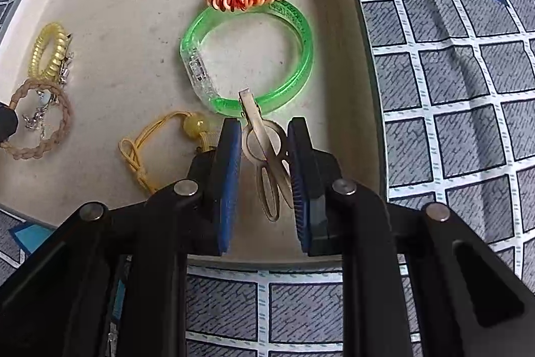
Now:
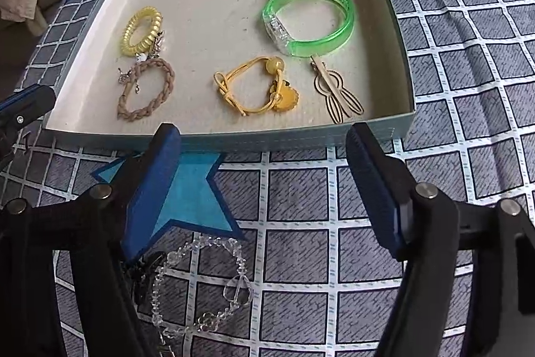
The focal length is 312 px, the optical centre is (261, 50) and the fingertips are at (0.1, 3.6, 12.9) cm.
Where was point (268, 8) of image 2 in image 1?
[189, 35]
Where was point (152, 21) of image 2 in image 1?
[56, 43]
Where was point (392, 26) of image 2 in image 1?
[365, 69]
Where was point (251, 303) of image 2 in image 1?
out of view
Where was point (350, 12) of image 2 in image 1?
[307, 46]
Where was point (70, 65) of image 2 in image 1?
out of view
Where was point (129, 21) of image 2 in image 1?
[38, 37]
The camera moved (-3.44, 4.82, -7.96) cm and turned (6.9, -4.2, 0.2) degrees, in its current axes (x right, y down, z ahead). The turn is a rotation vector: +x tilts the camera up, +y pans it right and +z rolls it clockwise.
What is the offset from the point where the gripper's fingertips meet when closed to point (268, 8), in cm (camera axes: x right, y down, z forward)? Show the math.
In image 1: (189, 35)
Lens distortion: small
Without the rotation = (189, 35) rotated by (-6.9, 4.2, -0.2) degrees = (213, 73)
Disparity in y = 73 − 8 = 65 px
Pixels from centre = 73 − 50 = 23 px
Depth = (focal length × move down − pixels from centre × move ahead) / disparity = (312 × 4.82 − 23 × (-7.96)) / 65 = (1503.84 − (-183.08)) / 65 = 1686.92 / 65 = 26.0 cm
Right of the camera = (x − centre x) × depth / focal length = (268 − 261) × 26.0 / 312 = 0.6 cm
Down from the camera = (y − centre y) × depth / focal length = (8 − 50) × 26.0 / 312 = -3.5 cm
From the fingertips = (right, down, depth) − fingertips = (0.6, -3.5, 26.0) − (0.1, 3.6, 12.9) = (0.5, -7.1, 13.1) cm
Is that point where the fingertips would close? no
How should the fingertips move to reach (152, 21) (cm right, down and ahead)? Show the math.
In image 1: (56, 43)
Lens distortion: too large to triangulate
Estimated depth ≈ 28.6 cm
Right of the camera ≈ -10.5 cm
Down from the camera ≈ -2.7 cm
From the fingertips = (right, down, depth) − fingertips = (-10.5, -2.7, 28.6) − (0.1, 3.6, 12.9) = (-10.6, -6.3, 15.7) cm
Is that point where the fingertips would close? no
